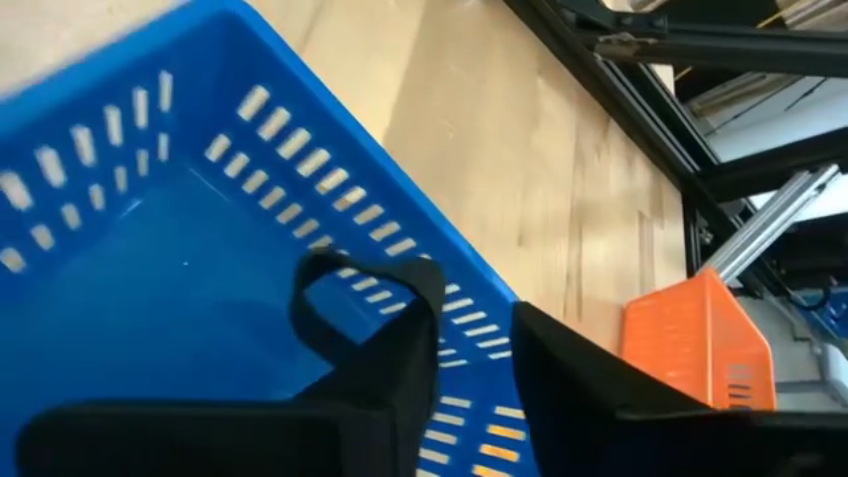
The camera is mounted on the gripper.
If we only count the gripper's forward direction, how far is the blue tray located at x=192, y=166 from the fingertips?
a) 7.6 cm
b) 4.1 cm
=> a)
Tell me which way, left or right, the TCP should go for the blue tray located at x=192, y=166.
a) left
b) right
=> a)
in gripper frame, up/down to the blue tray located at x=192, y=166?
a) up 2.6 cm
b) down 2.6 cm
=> a)
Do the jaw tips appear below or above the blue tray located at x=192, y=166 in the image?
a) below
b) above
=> a)
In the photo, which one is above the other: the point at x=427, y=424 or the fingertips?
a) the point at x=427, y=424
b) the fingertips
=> b)
